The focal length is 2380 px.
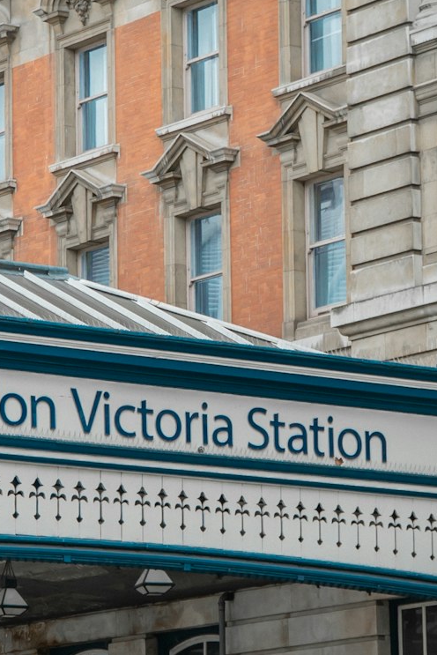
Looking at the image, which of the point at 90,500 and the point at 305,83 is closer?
the point at 90,500

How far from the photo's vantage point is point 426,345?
32.9m

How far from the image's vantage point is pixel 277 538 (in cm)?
2429

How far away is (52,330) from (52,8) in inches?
717

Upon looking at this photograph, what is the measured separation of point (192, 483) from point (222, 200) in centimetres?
1349

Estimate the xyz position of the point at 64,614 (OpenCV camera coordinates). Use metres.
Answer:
(-2.35, 4.39, 36.22)

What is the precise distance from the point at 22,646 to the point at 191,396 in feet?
45.5

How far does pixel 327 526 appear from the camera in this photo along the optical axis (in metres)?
24.6

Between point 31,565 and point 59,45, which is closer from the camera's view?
point 31,565

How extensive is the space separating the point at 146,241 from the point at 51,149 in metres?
3.28

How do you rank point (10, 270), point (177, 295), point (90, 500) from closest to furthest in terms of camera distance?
point (90, 500) < point (10, 270) < point (177, 295)

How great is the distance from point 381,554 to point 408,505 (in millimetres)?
664

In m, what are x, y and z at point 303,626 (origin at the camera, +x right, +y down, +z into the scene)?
(1.19, 4.17, 33.15)

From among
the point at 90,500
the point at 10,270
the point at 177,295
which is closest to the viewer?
the point at 90,500

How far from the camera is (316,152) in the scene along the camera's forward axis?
3533 cm

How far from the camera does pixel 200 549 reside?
2377 cm

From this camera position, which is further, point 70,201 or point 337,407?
point 70,201

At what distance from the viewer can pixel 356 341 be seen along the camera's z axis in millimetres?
34059

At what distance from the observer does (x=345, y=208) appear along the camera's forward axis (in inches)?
1376

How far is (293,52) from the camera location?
36.3 meters

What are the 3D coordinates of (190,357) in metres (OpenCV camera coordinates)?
(-0.28, 0.30, 24.02)

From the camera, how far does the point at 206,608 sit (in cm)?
3445

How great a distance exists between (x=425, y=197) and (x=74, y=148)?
8.54 metres
